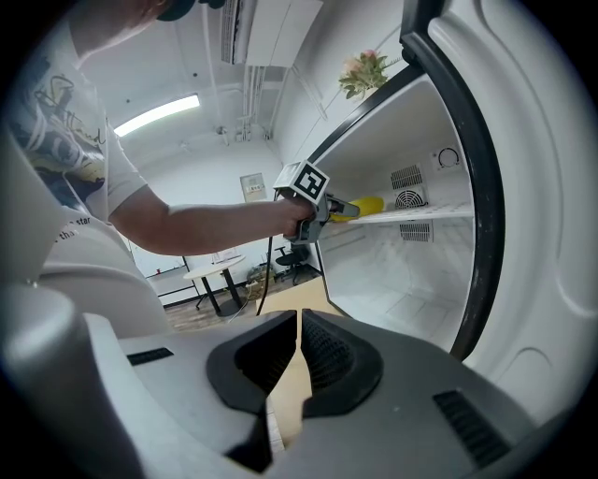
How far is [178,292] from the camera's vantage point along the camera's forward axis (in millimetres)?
2229

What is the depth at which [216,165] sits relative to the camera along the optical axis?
2.357 m

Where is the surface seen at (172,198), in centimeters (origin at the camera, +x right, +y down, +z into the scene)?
(-242.5, -77.9, 210.6)

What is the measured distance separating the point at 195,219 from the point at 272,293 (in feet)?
7.425

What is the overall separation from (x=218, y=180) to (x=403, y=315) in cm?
309.7

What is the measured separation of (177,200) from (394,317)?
3284 millimetres

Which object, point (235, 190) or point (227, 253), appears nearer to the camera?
point (227, 253)

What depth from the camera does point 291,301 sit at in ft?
1.961

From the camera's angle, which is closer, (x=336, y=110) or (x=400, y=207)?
(x=400, y=207)

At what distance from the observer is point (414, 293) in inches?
13.50

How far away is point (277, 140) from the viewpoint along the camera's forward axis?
2.485 meters

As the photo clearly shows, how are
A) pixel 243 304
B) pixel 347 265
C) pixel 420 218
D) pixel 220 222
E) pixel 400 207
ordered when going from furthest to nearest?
pixel 243 304 → pixel 347 265 → pixel 400 207 → pixel 220 222 → pixel 420 218

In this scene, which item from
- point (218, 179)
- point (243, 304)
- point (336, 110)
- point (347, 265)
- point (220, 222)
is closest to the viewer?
point (220, 222)

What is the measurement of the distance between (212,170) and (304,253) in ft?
7.763

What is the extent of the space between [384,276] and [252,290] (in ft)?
7.734

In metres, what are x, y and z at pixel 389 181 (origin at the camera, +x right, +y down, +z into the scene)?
(0.258, -0.168, 0.357)

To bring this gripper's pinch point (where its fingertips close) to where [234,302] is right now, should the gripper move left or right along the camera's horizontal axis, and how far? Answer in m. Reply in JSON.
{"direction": "left", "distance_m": 1.058}

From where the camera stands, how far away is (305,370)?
272 mm

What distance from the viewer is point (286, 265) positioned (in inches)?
98.86

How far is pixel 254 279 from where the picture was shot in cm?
255.7

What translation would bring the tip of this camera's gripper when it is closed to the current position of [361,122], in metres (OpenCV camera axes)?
(0.099, -0.230, 0.062)

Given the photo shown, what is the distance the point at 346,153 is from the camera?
27.3 cm

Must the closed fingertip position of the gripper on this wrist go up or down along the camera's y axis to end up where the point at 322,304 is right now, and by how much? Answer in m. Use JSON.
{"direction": "down", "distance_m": 0.199}

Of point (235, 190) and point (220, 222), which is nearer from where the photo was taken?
point (220, 222)

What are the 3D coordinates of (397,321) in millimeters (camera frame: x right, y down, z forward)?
(237, 198, 278)

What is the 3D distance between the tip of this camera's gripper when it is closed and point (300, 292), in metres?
0.588

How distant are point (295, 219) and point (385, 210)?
0.942 ft
